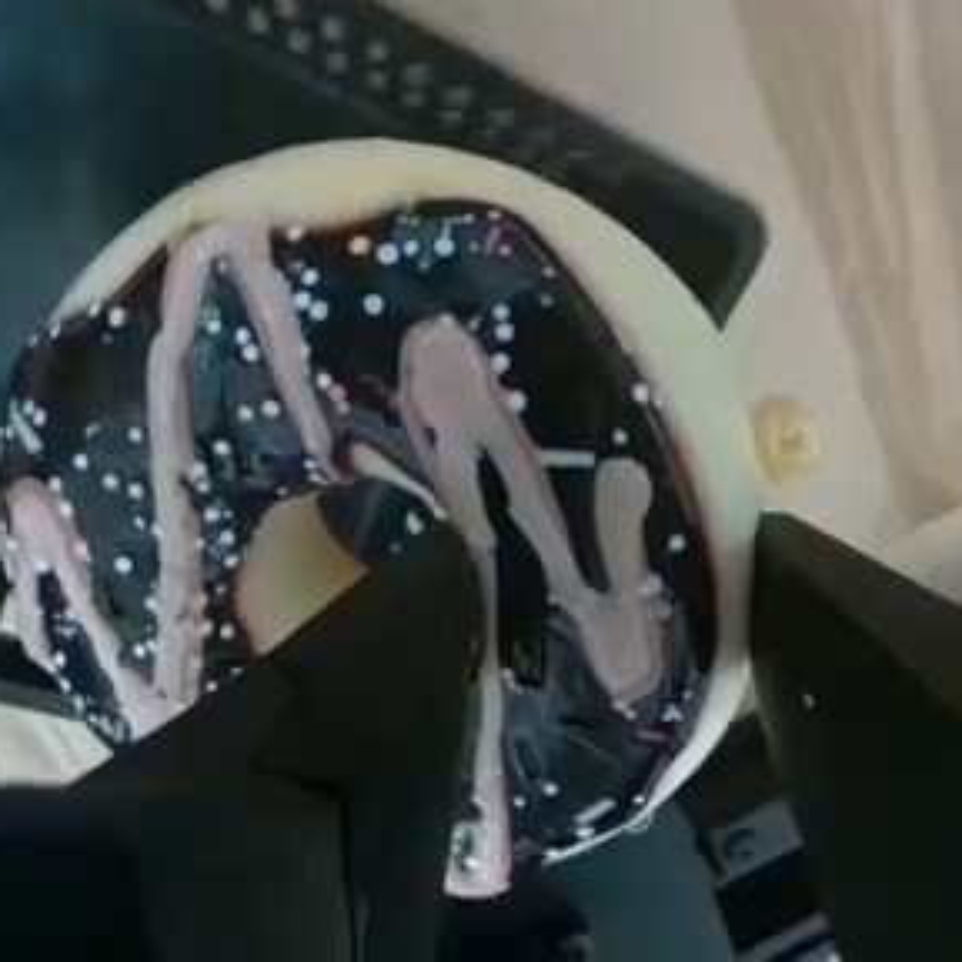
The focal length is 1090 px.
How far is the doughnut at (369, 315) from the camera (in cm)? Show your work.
Actual size ≈ 7.3 cm
Opposite edges: (38, 337), (742, 644)
Size in the image = √((742 − 38)² + (644 − 337)²) = 768 px
Distance = focal length × actual size ÷ size in the image = 1090 × 7.3 ÷ 768 = 10.4 cm
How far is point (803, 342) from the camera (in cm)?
23.9
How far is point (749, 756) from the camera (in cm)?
26.5
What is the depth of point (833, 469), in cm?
25.5
